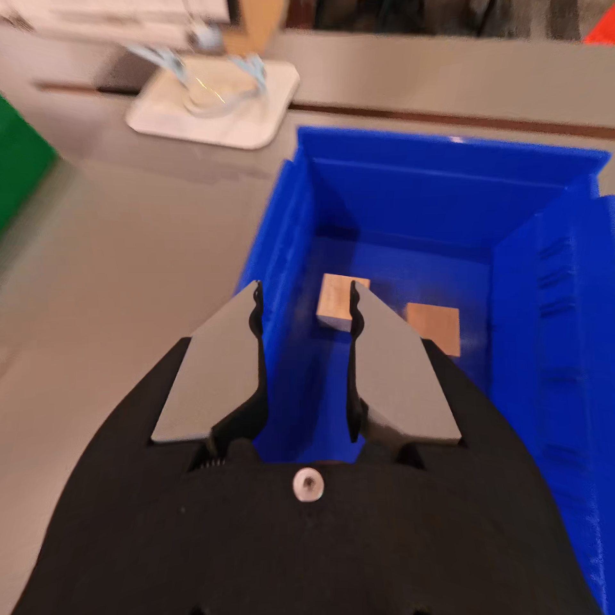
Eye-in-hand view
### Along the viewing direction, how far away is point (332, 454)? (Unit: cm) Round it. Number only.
21

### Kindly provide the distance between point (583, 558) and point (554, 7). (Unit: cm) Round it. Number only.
276

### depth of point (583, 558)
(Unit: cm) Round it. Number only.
13

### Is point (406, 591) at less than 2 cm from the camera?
nope

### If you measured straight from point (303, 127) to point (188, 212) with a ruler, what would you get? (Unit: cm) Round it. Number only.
19

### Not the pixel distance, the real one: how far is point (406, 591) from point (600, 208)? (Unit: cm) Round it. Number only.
23

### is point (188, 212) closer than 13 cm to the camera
nope

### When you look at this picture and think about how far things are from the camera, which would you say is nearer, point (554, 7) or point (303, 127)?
point (303, 127)

